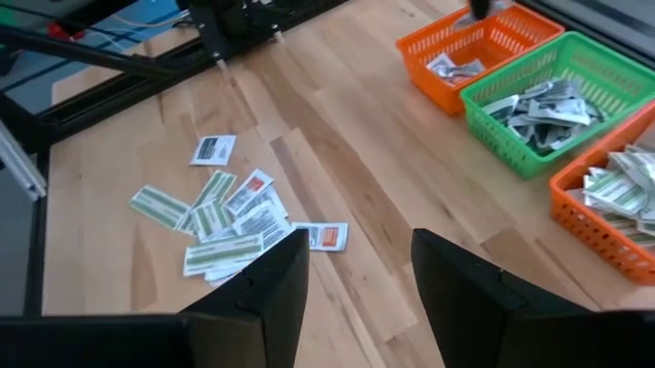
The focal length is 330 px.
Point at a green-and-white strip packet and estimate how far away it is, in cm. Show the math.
Location: (165, 209)
Edges: (152, 219), (165, 193)
Apparent size = sqrt((165 - 152)**2 + (219 - 193)**2) = 29 px
Real size ~ 3.6 cm
Depth = focal length * real size / apparent size = 330 * 3.6 / 29 = 41.0 cm
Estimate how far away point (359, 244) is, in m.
0.34
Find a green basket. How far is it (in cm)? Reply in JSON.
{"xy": [617, 81], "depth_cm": 33.5}
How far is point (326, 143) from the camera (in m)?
0.42
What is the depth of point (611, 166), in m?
0.30
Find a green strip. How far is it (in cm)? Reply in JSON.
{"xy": [232, 254], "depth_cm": 35.5}
